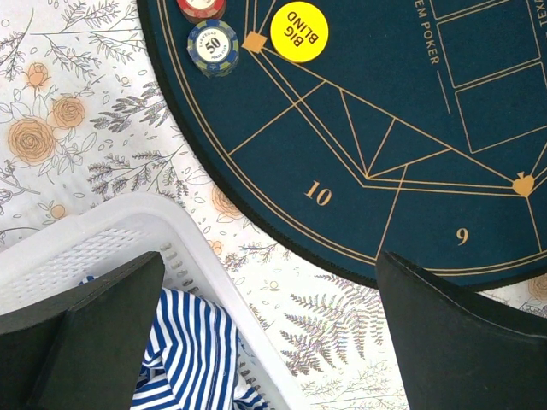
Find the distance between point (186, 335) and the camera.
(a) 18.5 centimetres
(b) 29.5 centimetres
(b)
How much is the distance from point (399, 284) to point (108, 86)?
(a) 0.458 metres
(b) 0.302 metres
(b)
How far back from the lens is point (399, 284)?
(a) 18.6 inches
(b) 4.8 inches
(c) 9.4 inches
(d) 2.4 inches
(b)
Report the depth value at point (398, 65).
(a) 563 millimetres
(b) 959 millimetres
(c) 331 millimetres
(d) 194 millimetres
(c)
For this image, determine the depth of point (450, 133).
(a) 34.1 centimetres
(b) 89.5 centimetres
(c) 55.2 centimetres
(a)
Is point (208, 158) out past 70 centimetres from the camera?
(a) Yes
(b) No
(b)
